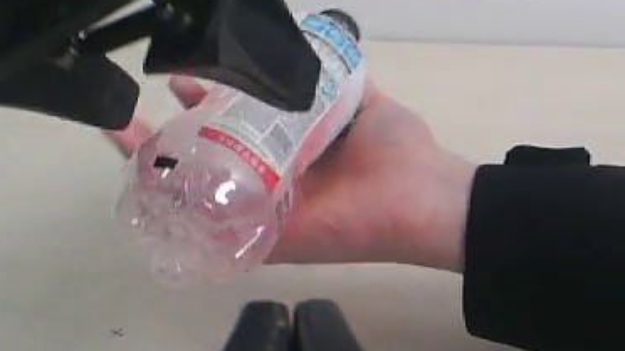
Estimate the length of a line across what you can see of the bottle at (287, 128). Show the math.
Physical size ≈ 12.0 cm
Edge pixels: (148, 247), (365, 63)
Size in pixels = √((365 − 148)² + (247 − 63)²) = 285 px
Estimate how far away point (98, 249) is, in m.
0.55
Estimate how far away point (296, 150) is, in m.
0.32
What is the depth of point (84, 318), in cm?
49.1
